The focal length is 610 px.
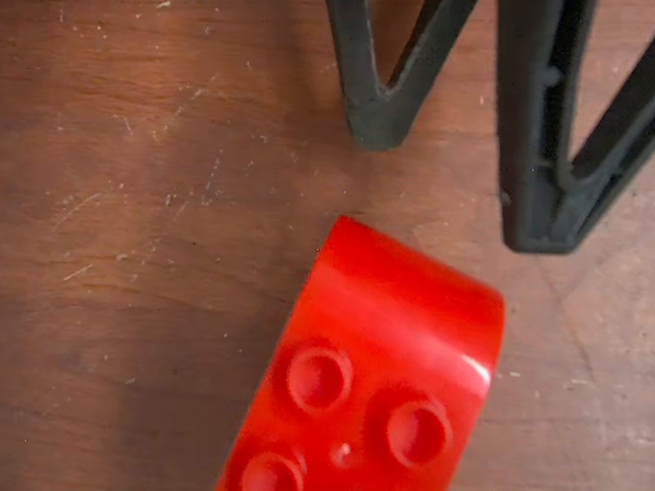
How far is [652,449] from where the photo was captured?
0.192 metres

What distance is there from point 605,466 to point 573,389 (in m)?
0.022

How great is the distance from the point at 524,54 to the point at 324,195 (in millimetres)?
106

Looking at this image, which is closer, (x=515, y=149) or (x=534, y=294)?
(x=515, y=149)

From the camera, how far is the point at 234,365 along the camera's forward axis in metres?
0.198

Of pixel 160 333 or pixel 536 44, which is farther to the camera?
pixel 160 333

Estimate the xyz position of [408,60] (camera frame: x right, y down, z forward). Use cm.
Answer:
(2.3, -5.0, 17.2)

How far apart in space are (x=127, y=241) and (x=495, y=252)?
0.119 metres

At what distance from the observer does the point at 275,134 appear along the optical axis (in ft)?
0.657

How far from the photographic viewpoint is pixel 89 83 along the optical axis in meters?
0.204

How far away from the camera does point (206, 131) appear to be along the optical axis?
20.2 centimetres

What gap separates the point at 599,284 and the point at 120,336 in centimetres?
15.2

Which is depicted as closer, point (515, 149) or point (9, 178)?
point (515, 149)

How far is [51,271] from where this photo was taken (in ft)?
0.665

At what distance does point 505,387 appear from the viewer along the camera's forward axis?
194mm

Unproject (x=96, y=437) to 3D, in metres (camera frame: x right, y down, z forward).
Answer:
(-0.074, 0.056, 0.199)

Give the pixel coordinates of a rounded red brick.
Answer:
[361,413]

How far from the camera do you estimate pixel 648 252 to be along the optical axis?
0.633ft
